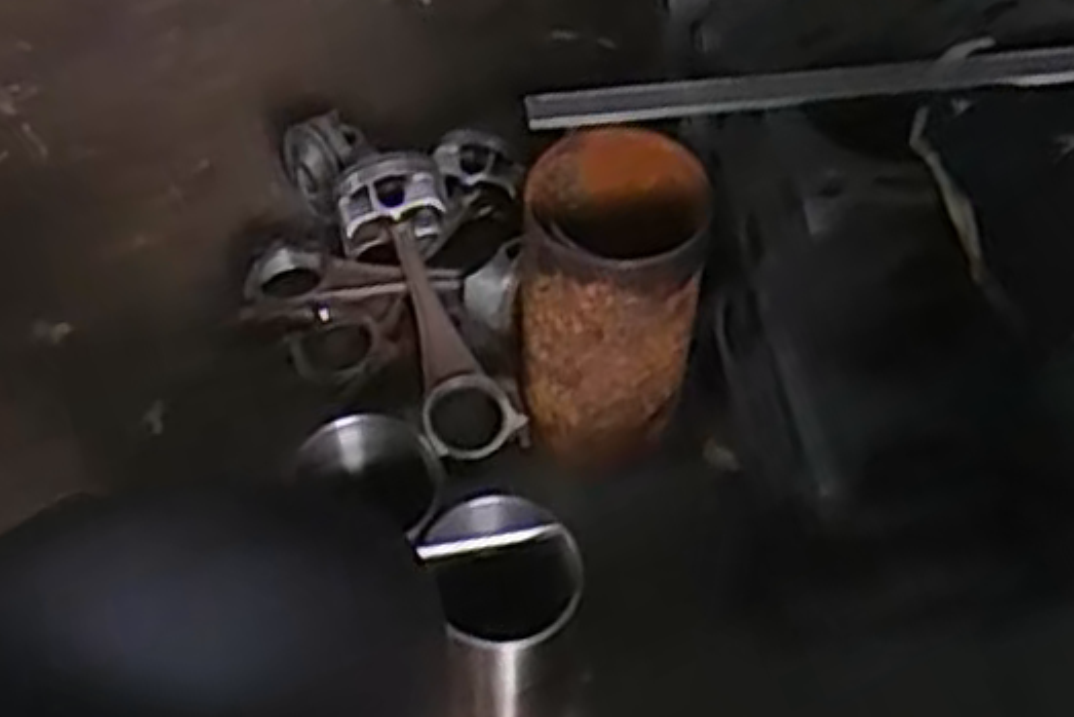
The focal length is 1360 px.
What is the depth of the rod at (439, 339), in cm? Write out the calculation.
Edge pixels: (382, 153), (471, 461)
True size: about 20.2 cm
Apparent size = sqrt((471 - 382)^2 + (461 - 153)^2) = 321 px
Depth = focal length * true size / apparent size = 1360 * 20.2 / 321 = 85.6 cm
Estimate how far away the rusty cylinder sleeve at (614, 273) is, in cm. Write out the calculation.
Edge pixels: (623, 127), (600, 462)
True size: about 19.1 cm
Apparent size = sqrt((623 - 600)^2 + (462 - 127)^2) = 336 px
Depth = focal length * true size / apparent size = 1360 * 19.1 / 336 = 77.3 cm
